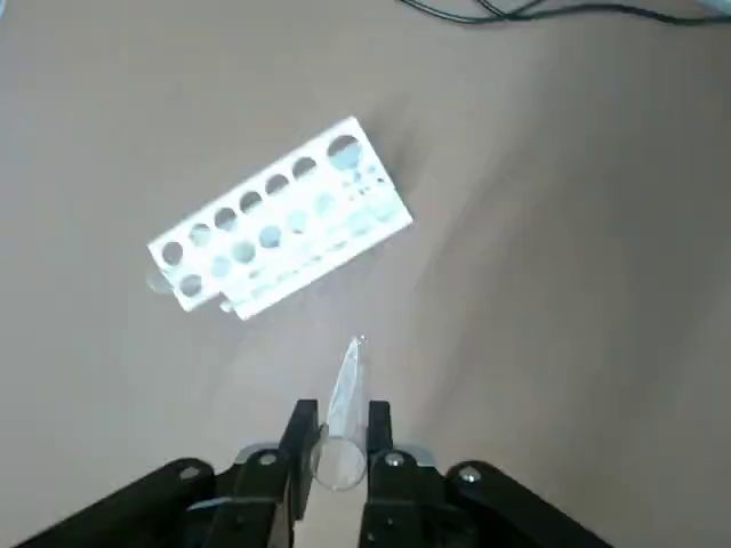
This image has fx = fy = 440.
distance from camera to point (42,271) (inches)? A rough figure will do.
Around 21 in.
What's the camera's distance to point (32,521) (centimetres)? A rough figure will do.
Point (32,521) sits about 57 cm away.
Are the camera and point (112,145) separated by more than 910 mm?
no
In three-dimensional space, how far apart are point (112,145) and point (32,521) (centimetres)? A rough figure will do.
Roughly 49 cm in a straight line.
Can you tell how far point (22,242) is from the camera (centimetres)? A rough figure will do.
That's 52 cm.
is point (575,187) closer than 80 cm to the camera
yes
